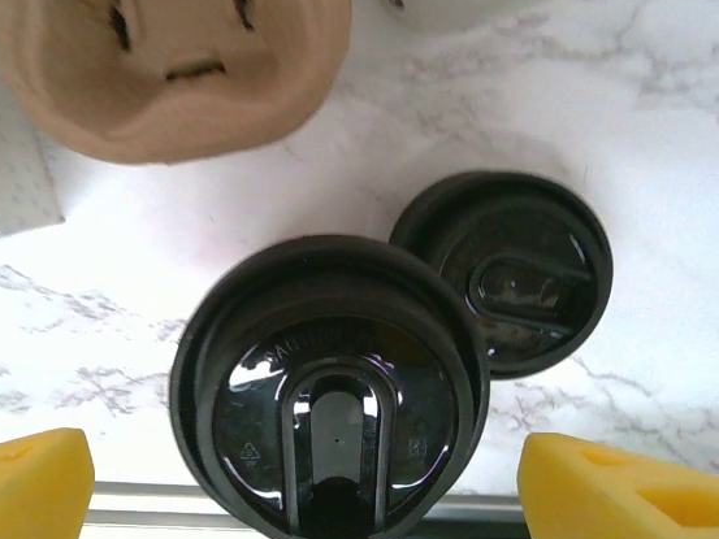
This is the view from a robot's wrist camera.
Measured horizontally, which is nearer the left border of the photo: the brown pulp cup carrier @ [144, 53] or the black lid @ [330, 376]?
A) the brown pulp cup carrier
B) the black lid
A) the brown pulp cup carrier
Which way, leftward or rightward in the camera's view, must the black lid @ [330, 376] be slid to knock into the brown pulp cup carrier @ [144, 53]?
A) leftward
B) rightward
A) leftward
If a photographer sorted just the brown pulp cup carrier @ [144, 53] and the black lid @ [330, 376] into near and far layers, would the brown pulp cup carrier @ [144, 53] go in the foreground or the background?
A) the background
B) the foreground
A) the background
